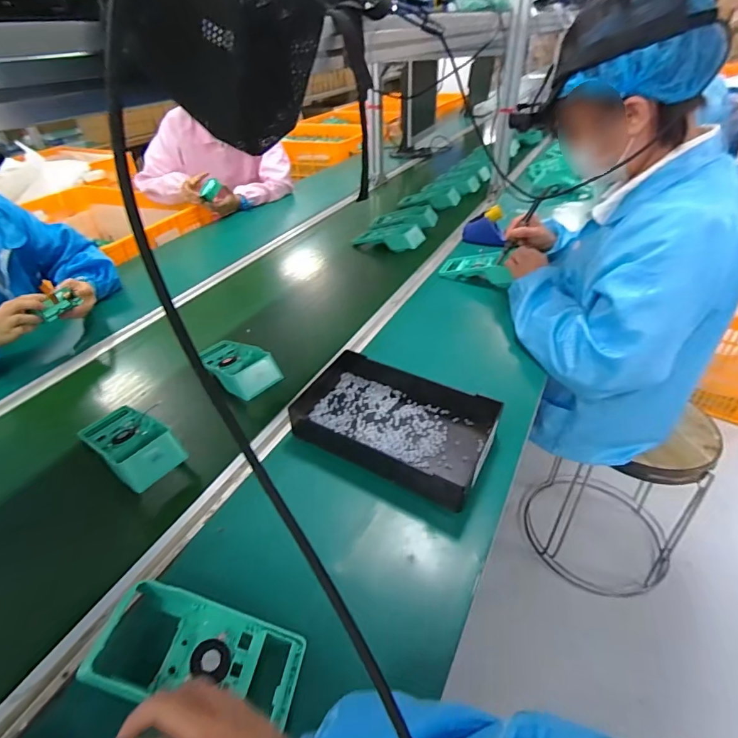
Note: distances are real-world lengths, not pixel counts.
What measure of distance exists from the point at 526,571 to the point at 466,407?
34.53 inches

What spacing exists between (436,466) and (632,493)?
103.7 cm

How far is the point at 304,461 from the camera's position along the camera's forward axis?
59.0cm

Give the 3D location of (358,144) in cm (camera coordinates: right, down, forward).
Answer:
(-5.9, -109.9, 204.3)

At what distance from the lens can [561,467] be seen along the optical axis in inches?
52.39

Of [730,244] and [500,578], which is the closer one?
[730,244]

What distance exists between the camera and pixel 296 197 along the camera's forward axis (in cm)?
153.2

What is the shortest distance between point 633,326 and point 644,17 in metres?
0.420

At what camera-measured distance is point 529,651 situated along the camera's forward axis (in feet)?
4.016

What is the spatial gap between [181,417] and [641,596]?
1252 mm

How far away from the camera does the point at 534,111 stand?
769mm

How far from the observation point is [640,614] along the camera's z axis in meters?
1.187

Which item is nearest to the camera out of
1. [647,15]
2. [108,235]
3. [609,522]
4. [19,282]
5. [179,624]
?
[179,624]

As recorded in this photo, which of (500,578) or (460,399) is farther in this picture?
(500,578)

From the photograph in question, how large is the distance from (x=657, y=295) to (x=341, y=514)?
52.8 centimetres

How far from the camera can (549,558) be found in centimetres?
123.8

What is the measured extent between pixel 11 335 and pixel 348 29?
78.1cm

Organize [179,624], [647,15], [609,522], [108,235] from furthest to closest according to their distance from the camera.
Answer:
[108,235]
[609,522]
[647,15]
[179,624]

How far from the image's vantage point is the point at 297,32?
276 mm

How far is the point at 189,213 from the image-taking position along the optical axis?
1.329 metres

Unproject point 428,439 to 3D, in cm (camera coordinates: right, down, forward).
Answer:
(7.9, 9.7, 61.3)

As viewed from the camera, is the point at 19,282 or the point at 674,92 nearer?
the point at 674,92

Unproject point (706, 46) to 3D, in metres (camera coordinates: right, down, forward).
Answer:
(0.451, -0.434, 0.589)
